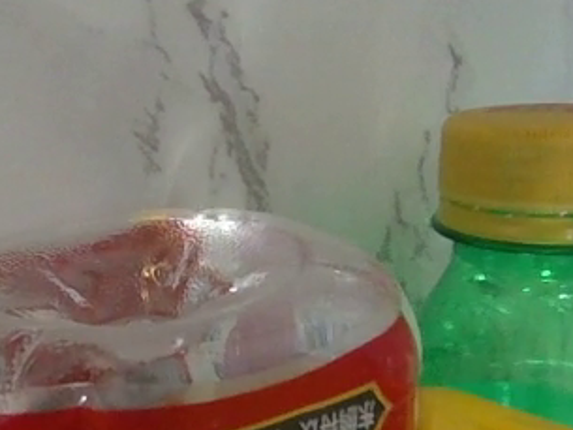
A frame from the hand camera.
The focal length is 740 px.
Relative to the camera, the spot at pixel (6, 96) sits at a depth of 103 mm.
The estimated distance from the spot at pixel (6, 96) to the spot at pixel (310, 201) is 59 mm.
The z-distance from the camera to the spot at pixel (572, 190) is 112 mm.
The real-world distance between the spot at pixel (96, 276) and the spot at pixel (320, 380) is approximately 33 mm.
The difference in camera distance, the spot at pixel (310, 201) minus the spot at pixel (491, 408), is 49 mm.
The nearer to the camera, of the spot at pixel (247, 173) and the spot at pixel (320, 380), is the spot at pixel (320, 380).
As the crow flies, the spot at pixel (572, 190) to the spot at pixel (491, 408) is 38 mm.
